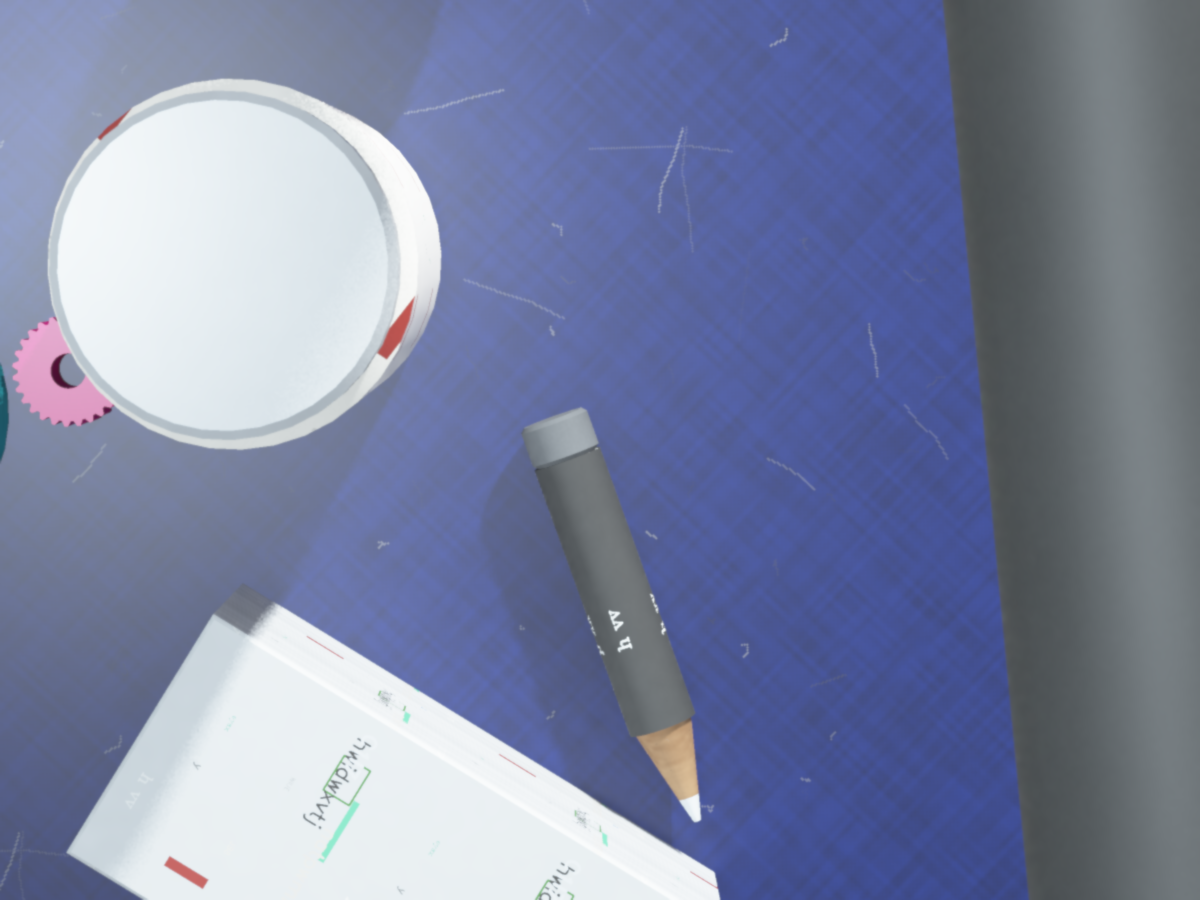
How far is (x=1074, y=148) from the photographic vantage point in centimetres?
41.0

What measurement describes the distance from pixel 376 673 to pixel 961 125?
1.359ft

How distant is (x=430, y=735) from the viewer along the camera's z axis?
781mm

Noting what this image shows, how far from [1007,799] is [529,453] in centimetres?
14.3

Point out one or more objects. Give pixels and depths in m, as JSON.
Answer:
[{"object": "marker", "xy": [616, 595], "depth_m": 0.815}]

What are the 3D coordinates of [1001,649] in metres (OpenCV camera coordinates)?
(0.097, 0.048, 0.833)

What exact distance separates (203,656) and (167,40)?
0.155 m

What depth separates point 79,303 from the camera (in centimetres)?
68.5

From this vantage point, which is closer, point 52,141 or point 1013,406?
point 1013,406

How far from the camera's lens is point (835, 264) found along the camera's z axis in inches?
32.55

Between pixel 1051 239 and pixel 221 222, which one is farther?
pixel 221 222

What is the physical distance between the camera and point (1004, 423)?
42.2 centimetres

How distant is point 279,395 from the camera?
27.03 inches

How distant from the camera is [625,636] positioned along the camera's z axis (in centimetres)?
81.6

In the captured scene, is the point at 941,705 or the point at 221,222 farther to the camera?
the point at 941,705

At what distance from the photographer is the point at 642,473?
830 millimetres

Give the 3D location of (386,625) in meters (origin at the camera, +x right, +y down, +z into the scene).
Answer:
(-0.051, 0.042, 0.832)
